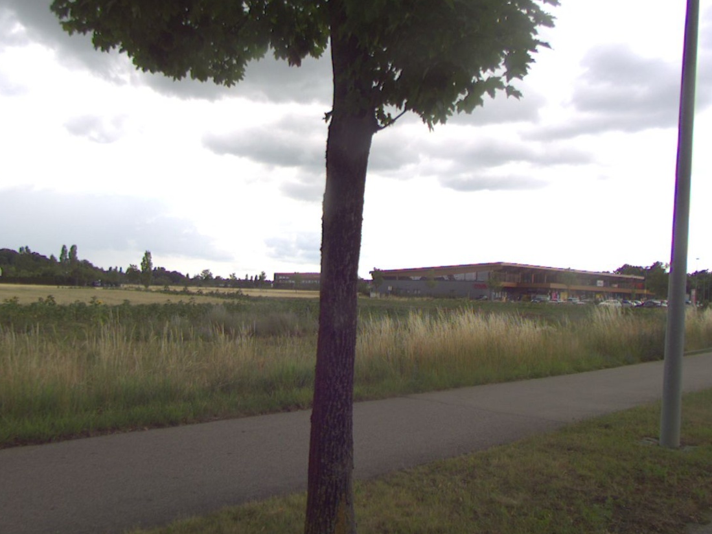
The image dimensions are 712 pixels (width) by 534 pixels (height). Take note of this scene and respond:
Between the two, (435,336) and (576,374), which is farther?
(576,374)

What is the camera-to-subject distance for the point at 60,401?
22.0 feet

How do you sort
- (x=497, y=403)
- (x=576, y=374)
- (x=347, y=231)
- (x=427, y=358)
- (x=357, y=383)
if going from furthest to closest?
(x=576, y=374)
(x=427, y=358)
(x=357, y=383)
(x=497, y=403)
(x=347, y=231)

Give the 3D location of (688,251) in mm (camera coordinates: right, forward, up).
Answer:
(3285, 7016, 139)

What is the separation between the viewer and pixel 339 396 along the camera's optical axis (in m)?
9.14

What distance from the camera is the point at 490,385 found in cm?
1118

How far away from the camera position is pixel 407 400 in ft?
30.5

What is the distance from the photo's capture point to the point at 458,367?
12.1 m

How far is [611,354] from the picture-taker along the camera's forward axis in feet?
54.7

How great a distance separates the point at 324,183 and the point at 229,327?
19.4m

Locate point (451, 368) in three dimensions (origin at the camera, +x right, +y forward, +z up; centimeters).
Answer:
(166, 1172, -174)

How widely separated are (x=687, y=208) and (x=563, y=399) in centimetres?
369

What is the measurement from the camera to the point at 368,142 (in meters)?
3.42

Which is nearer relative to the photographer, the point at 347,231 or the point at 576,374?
the point at 347,231

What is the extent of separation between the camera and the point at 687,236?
7.02 m

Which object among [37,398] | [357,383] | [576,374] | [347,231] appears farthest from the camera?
[576,374]

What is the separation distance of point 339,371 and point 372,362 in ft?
4.06

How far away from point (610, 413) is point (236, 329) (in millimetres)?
15845

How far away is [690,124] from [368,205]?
4.97m

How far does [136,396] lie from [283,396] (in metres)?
1.97

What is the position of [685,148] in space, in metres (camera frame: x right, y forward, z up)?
(3.25, 7.06, 1.13)

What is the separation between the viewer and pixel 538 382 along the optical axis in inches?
467
